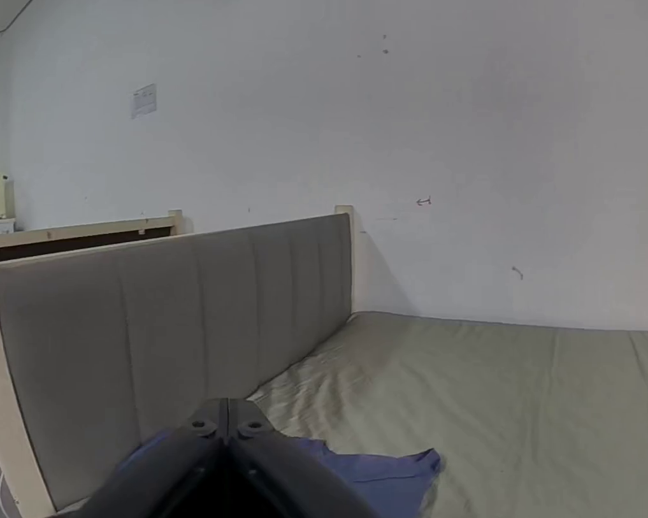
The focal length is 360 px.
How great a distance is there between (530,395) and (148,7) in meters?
2.402

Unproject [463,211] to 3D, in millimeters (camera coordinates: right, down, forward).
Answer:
(480, -152, 1187)

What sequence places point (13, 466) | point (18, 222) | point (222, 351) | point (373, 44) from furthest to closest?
point (18, 222) → point (373, 44) → point (222, 351) → point (13, 466)

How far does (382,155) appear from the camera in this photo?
1.265m

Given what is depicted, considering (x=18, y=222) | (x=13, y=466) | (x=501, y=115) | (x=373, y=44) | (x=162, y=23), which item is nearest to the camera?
(x=13, y=466)

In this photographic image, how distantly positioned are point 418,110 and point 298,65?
51.3cm

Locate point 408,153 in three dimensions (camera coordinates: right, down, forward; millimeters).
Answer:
(306, -359, 1228)

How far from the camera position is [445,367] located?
2.831 ft

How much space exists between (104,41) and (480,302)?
2532 millimetres

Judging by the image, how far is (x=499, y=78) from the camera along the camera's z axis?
104.6 cm

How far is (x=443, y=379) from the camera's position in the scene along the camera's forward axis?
2.627 feet

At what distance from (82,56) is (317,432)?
271.8 cm

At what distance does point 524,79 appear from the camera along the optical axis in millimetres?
1012

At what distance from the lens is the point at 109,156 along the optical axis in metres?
1.864

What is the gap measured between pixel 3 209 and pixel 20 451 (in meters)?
3.470

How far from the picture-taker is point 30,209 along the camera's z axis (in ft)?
8.188

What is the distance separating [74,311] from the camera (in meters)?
0.369

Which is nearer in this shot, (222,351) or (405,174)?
(222,351)

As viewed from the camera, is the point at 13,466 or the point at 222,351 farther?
the point at 222,351

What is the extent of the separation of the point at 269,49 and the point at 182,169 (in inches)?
28.49

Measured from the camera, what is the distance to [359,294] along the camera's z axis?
1387mm

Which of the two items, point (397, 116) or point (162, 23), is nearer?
point (397, 116)

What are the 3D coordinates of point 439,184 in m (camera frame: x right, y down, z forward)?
(0.405, -0.246, 1.202)
